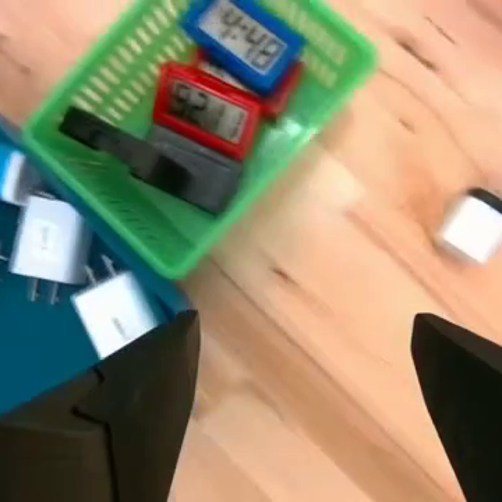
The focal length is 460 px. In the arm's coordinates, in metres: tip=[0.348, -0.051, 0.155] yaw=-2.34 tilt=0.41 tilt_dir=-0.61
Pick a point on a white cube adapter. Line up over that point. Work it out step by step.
White cube adapter: at (480, 218)
Going straight down, the gripper lands at: (303, 297)
Gap right in the picture ≈ 0.095 m
Gap up in the picture ≈ 0.045 m
Picture right, in the arm's axes = (cos(yaw), sin(yaw)) = (cos(-2.34), sin(-2.34)) = (-0.696, -0.718)
Picture up, in the arm's axes = (-sin(yaw), cos(yaw)) = (0.718, -0.696)
Move = gap right × picture right + gap up × picture up = 0.095 × (-0.696, -0.718) + 0.045 × (0.718, -0.696) = (-0.034, -0.100) m
Goal = tip + move = (0.348, -0.051) + (-0.034, -0.100) = (0.314, -0.151) m
Distance to move = √((-0.034)² + (-0.100)²) = 0.106 m
Lined up before moving (within 0.02 m)? 0.106 ≥ 0.02, so no
